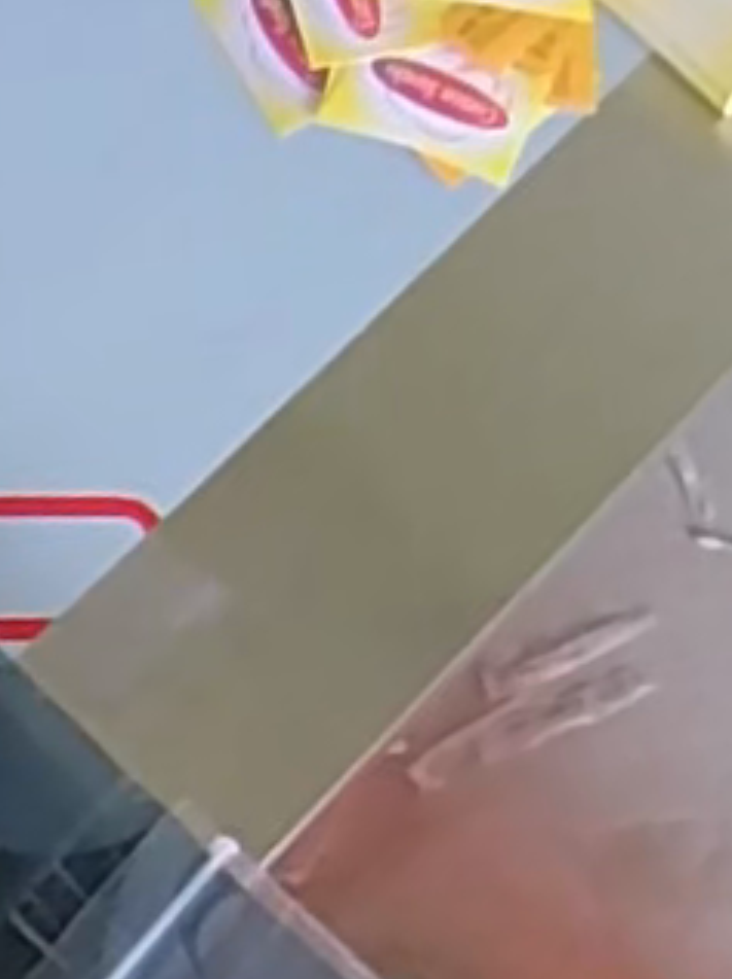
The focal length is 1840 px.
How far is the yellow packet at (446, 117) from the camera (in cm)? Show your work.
Edge pixels: (333, 68), (526, 147)
True size ≈ 4.2 cm
Size in pixels = √((526 - 333)² + (147 - 68)²) = 209 px
Distance = focal length × true size / size in pixels = 1840 × 4.2 / 209 = 37.0 cm
